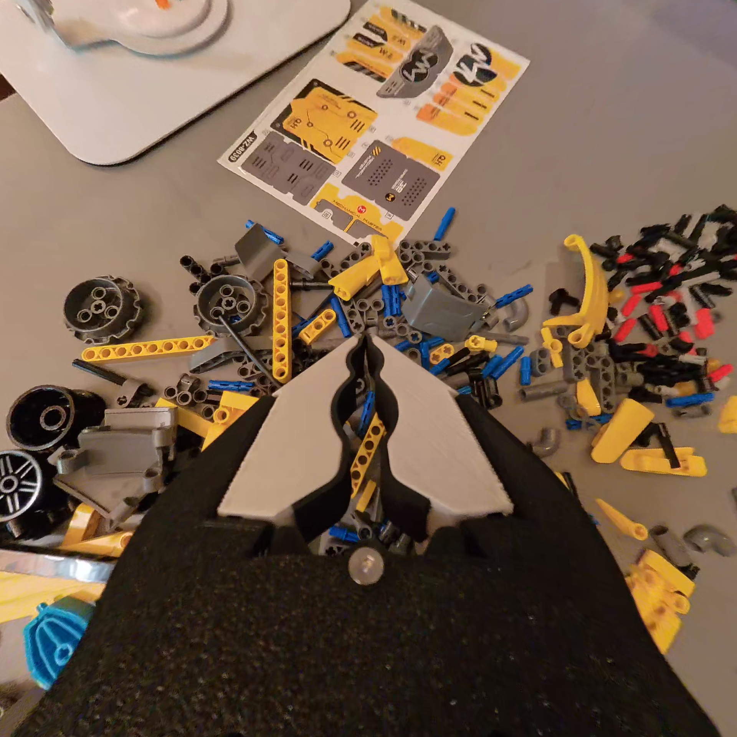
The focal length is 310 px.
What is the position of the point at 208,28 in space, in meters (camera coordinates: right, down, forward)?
(-0.109, -0.232, 0.211)

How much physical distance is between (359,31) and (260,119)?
0.104 m

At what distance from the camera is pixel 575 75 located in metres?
0.221

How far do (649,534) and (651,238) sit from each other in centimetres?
16.8

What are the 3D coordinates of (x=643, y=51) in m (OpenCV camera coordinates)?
(0.202, -0.232, 0.227)

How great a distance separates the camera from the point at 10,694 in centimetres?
13.7

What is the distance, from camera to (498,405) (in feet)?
0.536

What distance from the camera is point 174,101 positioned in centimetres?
20.3

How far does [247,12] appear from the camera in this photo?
221 millimetres

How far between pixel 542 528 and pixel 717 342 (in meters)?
0.212

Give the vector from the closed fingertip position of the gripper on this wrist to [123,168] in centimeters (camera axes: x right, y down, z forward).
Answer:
(-15.6, -11.3, 4.4)

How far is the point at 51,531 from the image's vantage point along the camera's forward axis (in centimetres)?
14.5

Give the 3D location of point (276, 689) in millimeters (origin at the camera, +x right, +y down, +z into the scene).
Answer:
(-12, 41, 40)

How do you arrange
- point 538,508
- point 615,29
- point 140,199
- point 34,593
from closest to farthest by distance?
point 538,508
point 34,593
point 140,199
point 615,29

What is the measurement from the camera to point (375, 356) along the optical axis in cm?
12.1

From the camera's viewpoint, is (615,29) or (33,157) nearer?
(33,157)

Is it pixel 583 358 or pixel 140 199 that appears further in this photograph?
pixel 140 199

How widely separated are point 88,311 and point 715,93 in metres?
0.432

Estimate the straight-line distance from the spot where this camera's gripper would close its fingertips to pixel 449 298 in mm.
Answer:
46

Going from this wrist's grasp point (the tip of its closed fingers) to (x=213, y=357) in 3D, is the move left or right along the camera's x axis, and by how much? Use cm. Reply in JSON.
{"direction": "left", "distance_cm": 7.9}

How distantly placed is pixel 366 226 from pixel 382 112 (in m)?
0.089

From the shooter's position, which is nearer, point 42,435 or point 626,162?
point 42,435

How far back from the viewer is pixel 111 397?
16.6cm

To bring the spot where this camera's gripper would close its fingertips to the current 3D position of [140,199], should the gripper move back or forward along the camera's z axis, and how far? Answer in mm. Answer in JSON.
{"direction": "forward", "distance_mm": 39}

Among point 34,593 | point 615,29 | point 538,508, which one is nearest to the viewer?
point 538,508

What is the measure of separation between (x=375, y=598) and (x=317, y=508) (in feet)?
0.077

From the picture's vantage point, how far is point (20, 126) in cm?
20.0
